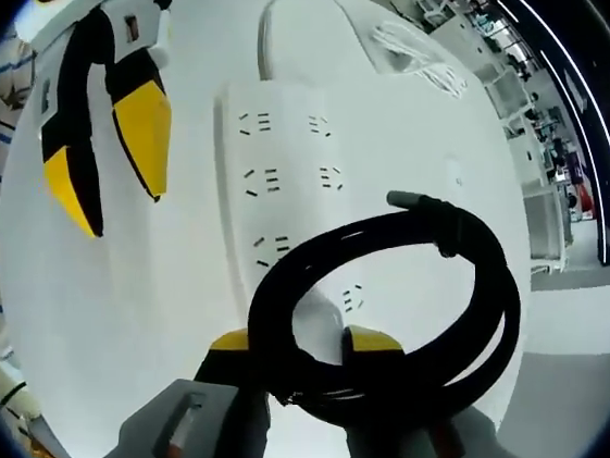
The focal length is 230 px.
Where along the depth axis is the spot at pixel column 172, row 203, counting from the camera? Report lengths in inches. 5.5 in
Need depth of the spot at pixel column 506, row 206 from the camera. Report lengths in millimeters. 414 mm
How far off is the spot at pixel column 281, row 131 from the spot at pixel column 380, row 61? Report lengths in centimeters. 24.3 cm
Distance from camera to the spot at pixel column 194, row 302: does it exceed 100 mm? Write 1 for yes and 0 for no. 1
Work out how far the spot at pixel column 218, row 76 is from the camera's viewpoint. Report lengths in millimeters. 163 mm
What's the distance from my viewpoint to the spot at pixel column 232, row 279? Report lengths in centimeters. 15.2 cm
